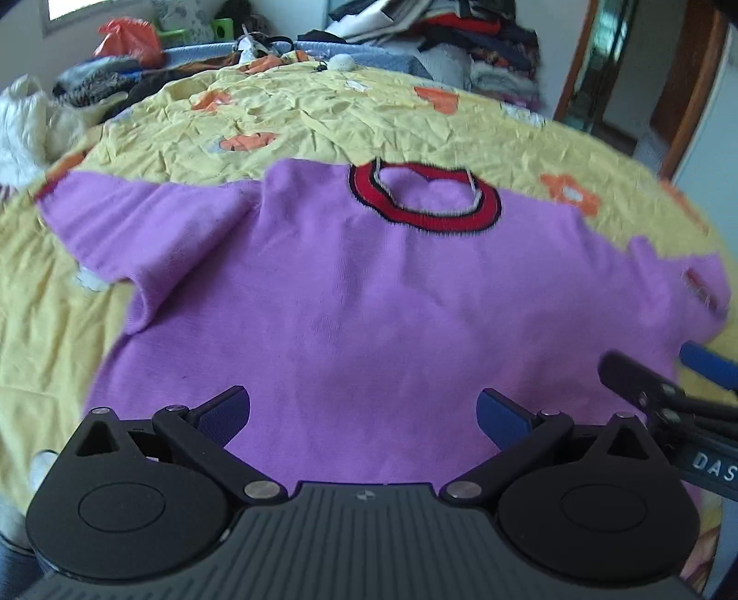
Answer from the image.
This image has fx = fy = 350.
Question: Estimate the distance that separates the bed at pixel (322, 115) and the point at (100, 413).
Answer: 0.486 metres

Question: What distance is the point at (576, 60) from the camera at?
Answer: 1.502 metres

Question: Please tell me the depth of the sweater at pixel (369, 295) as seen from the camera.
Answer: 0.249 metres

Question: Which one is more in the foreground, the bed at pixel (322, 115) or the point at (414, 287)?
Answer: the point at (414, 287)

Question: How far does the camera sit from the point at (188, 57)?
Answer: 0.892 metres

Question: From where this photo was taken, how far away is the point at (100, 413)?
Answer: 0.077 metres

